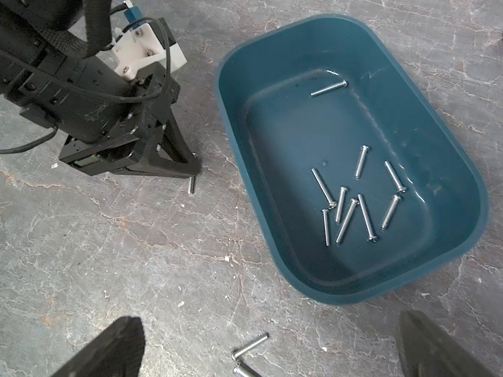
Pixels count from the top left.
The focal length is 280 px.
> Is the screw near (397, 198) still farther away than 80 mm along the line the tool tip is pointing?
yes
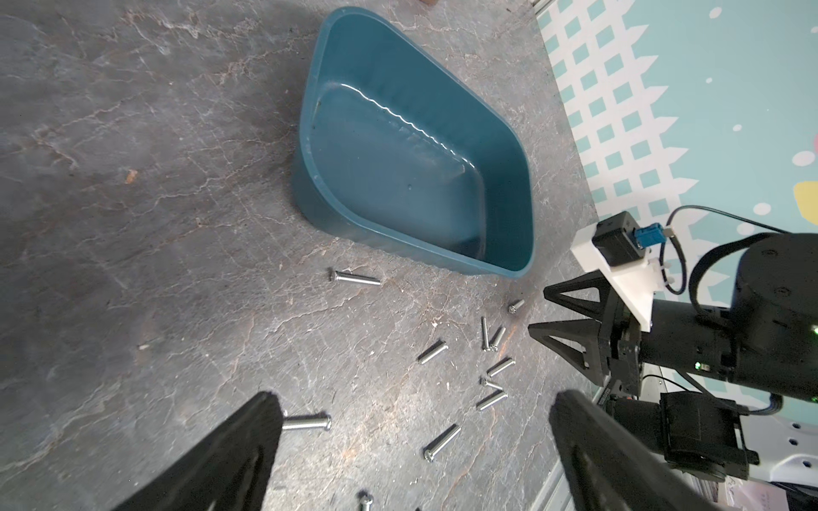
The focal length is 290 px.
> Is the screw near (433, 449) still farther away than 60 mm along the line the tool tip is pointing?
yes
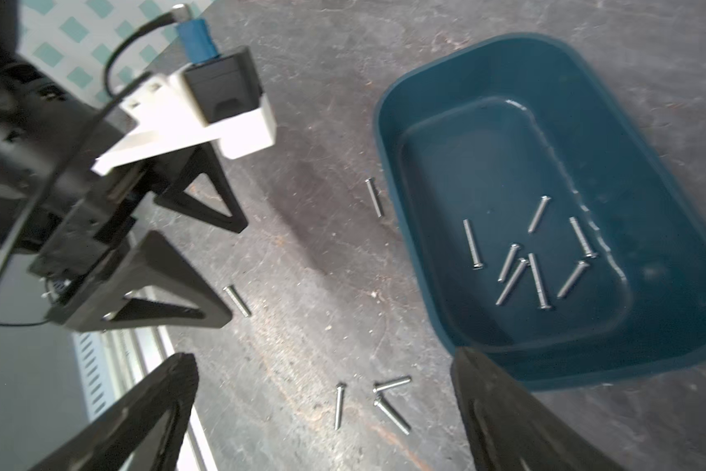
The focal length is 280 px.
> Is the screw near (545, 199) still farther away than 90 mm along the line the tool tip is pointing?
yes
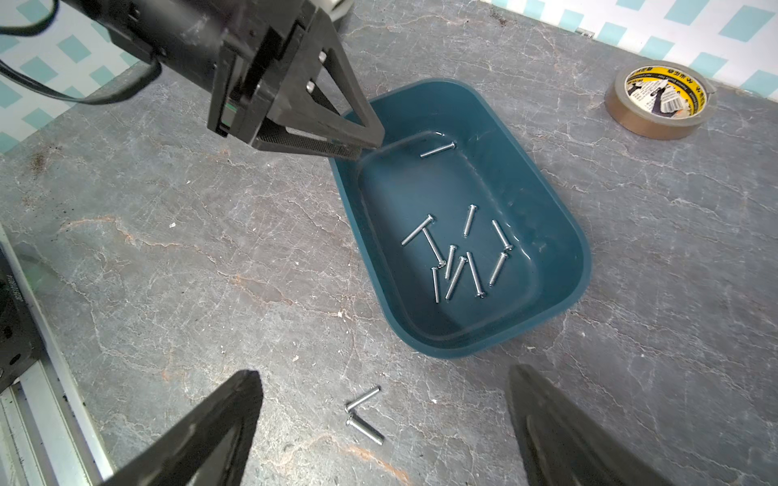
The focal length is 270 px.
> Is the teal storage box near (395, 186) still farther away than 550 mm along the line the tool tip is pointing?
no
